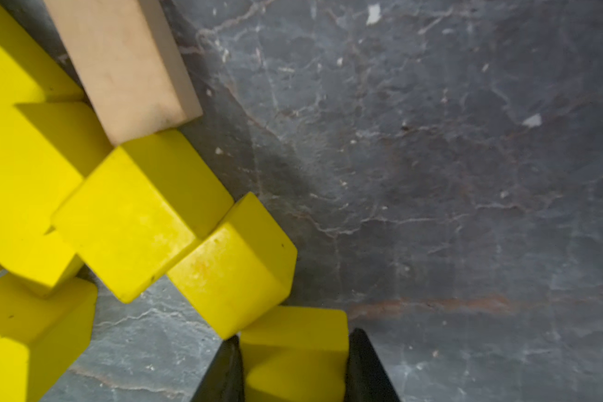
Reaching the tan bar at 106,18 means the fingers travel 4.8 centimetres to the left, 8.7 centimetres up and 2.8 centimetres forward.
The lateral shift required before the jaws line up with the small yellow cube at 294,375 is 0.1 centimetres to the right.
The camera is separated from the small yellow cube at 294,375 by 8.5 centimetres.
